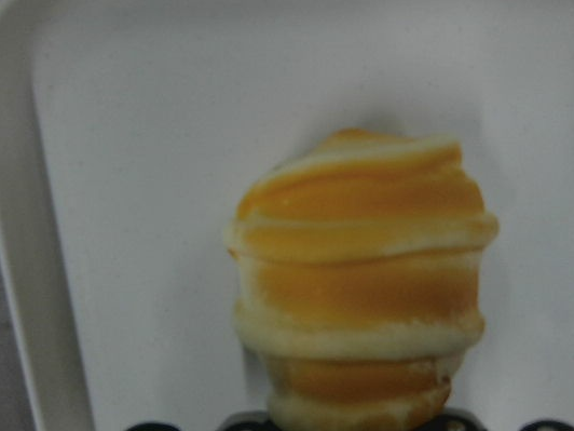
Q1. distance camera point (536, 256)
(Unit: m) A rough figure will do. Leave out the unit.
A1. 0.15

Q2. distance camera point (54, 153)
(Unit: m) A rough figure will do. Leave out the unit.
A2. 0.13

Q3. distance camera point (254, 242)
(Unit: m) A rough figure will do. Leave out the unit.
A3. 0.11

Q4. distance camera point (182, 54)
(Unit: m) A rough figure will do. Leave out the unit.
A4. 0.13

Q5. distance camera point (212, 395)
(Unit: m) A rough figure will do. Leave out the unit.
A5. 0.15

Q6. distance camera point (404, 49)
(Unit: m) A rough figure will do. Leave out the unit.
A6. 0.13

Q7. Find the distance between point (124, 280) and the camera. (Unit: m) A rough figure will do. Leave out the unit.
A7. 0.14

